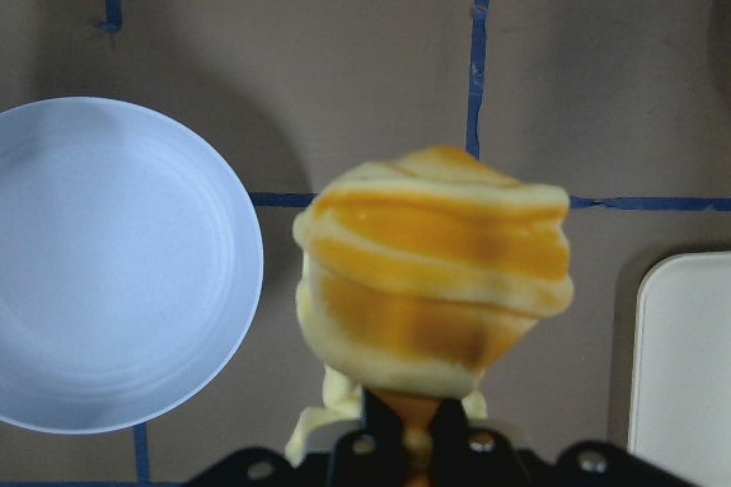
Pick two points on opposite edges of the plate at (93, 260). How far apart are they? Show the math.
Actual size ≈ 21.7 cm
Edge pixels: (107, 99), (107, 431)
Size in the image = 431 - 99 = 332 px
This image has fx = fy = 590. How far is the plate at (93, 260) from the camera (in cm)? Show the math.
Depth = focal length · actual size / size in the image = 590 · 21.7 / 332 = 38.6 cm
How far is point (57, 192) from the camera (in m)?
0.414
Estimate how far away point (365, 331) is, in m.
0.134
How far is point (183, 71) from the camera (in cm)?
39.9
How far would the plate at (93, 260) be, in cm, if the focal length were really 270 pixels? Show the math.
Depth = focal length · actual size / size in the image = 270 · 21.7 / 332 = 17.6 cm
